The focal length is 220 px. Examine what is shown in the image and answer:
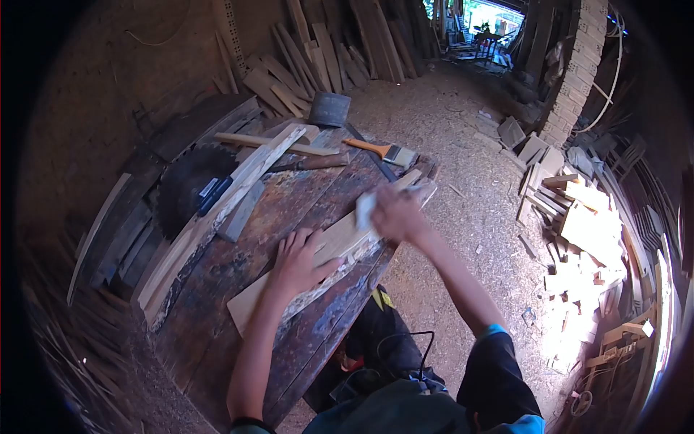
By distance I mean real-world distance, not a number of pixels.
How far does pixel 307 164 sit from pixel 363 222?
0.219 metres

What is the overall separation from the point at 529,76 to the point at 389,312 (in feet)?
11.469

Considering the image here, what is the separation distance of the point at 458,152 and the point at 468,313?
5.412 ft

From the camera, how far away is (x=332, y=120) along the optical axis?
0.600 metres

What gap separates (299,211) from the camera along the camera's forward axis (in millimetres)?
464

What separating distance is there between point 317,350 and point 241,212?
31.4 cm

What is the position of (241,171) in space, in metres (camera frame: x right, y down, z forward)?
(-0.252, -0.110, 0.431)

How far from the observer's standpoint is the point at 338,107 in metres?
0.594

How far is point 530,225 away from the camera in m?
1.233

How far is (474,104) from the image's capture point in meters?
2.124

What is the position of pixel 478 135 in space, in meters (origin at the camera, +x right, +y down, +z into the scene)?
(1.161, -0.822, 1.783)

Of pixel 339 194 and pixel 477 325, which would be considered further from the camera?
pixel 339 194

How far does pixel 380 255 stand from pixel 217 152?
1.522ft

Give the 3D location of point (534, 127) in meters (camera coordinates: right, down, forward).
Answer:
(1.565, -0.827, 1.354)

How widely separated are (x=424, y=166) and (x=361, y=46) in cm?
251.5

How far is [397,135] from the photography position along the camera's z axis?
1.745 m

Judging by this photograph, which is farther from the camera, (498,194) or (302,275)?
(498,194)

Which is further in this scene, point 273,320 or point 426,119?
point 426,119

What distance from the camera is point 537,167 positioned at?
135.2 cm

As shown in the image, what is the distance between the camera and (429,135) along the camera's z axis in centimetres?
173.6

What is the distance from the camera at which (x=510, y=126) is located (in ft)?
5.357

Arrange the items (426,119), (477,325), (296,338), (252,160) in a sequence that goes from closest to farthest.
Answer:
(477,325)
(296,338)
(252,160)
(426,119)

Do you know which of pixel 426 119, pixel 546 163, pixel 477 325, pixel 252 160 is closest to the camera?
pixel 477 325
